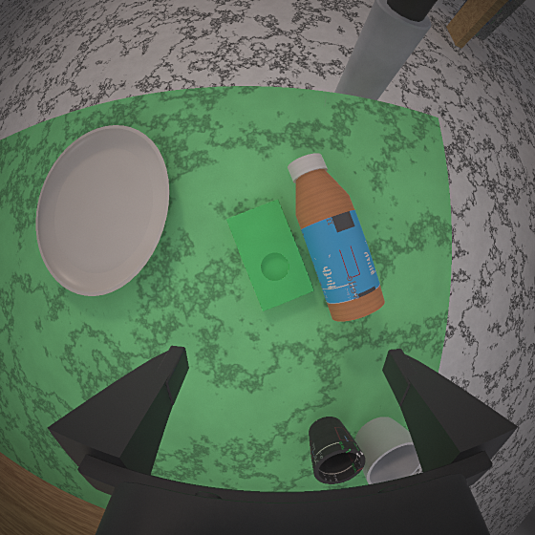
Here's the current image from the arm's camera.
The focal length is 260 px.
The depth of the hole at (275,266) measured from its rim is 3 millimeters.
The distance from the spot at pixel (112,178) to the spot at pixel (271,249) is 173 millimeters.
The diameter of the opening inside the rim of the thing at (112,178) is 163 millimeters.
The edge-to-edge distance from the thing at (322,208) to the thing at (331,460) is 106 millimeters.
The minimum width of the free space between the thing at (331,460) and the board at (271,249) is 127 millimeters.
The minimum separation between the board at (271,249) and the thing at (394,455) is 157 millimeters.
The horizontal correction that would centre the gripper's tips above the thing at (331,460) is 148 millimeters.
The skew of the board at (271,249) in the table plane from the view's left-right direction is 68 deg.
